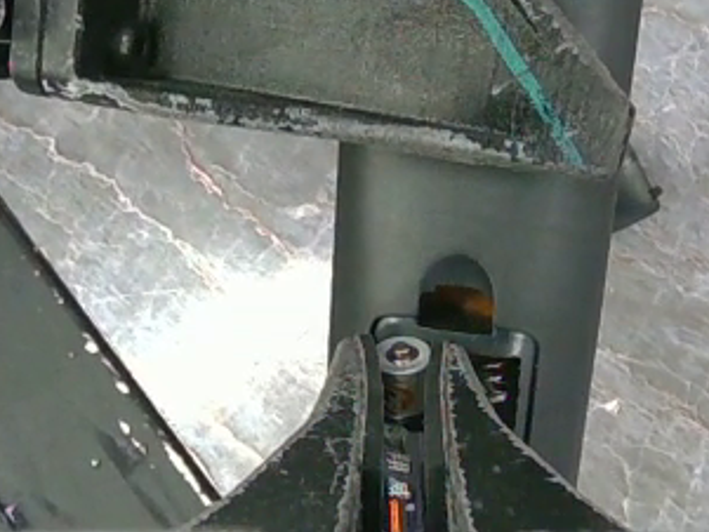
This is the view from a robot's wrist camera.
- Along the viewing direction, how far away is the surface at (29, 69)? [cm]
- Approx. 12.9 centimetres
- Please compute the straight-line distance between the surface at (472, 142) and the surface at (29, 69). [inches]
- Approx. 2.5 inches
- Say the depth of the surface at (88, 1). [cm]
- Approx. 12.7 centimetres
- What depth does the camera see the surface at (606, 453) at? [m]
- Approx. 0.306 metres
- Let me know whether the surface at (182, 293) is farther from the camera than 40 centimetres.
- Nope
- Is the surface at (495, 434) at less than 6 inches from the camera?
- Yep
